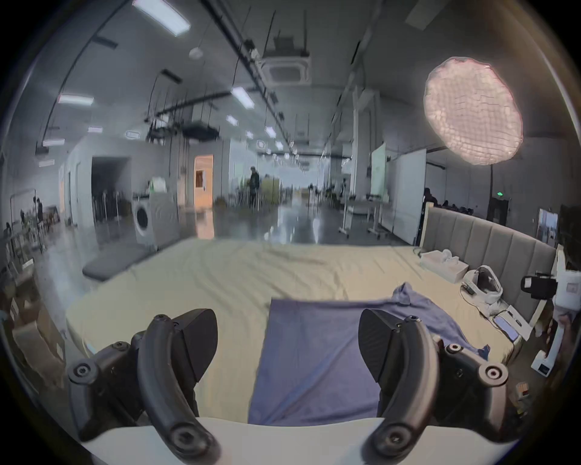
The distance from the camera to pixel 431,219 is 1.1 meters.
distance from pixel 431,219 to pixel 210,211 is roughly 6.1 meters
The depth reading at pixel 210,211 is 5.7 meters.
